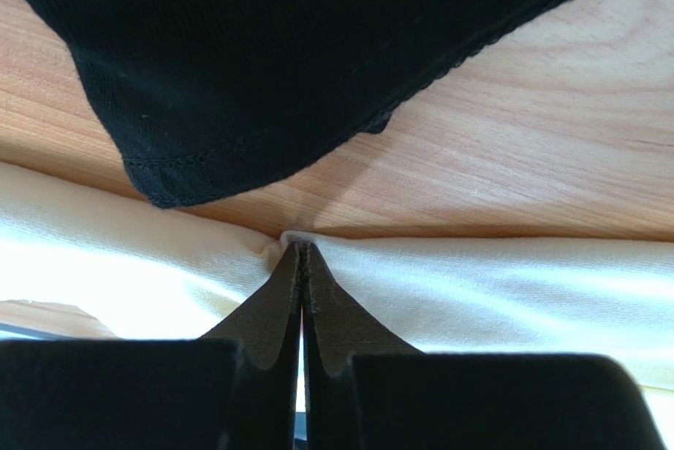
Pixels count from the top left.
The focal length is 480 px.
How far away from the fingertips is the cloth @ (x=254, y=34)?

10.3 centimeters

